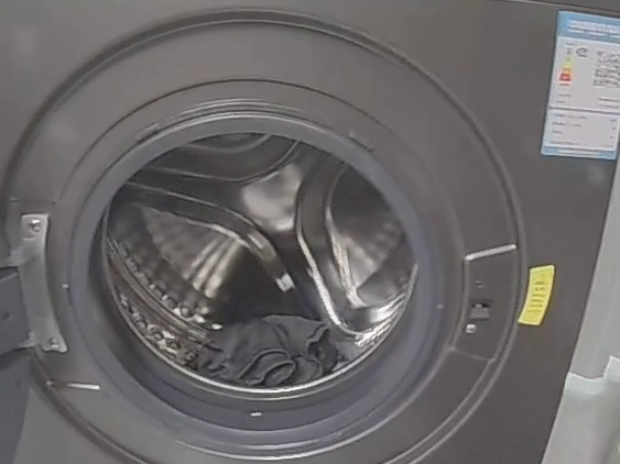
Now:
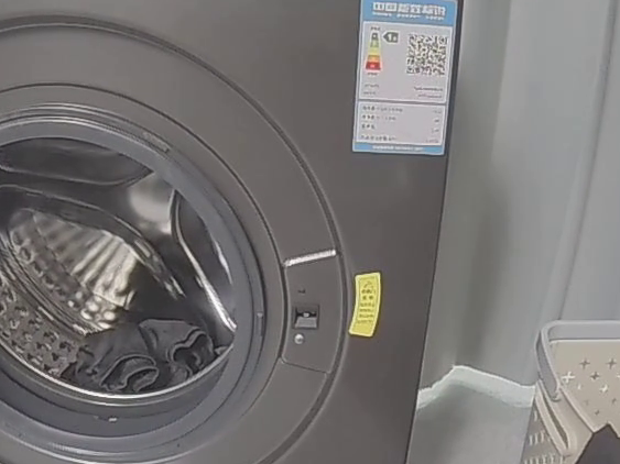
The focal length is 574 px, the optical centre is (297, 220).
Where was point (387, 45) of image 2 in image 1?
[578, 59]
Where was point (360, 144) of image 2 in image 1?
[548, 148]
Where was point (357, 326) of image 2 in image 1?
[526, 315]
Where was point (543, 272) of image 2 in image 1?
[610, 271]
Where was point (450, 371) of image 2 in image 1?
hidden
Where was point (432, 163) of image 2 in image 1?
[604, 166]
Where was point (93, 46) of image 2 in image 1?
[303, 45]
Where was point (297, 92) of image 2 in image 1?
[497, 99]
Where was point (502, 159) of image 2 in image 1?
hidden
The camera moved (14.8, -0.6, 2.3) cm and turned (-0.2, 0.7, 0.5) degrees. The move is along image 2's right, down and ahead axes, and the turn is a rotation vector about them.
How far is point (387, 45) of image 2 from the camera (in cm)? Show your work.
In image 1: (578, 59)
Lens distortion: too large to triangulate
Depth ≈ 38.9 cm
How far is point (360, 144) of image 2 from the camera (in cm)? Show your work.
In image 1: (548, 148)
Lens distortion: too large to triangulate
Depth ≈ 41.3 cm
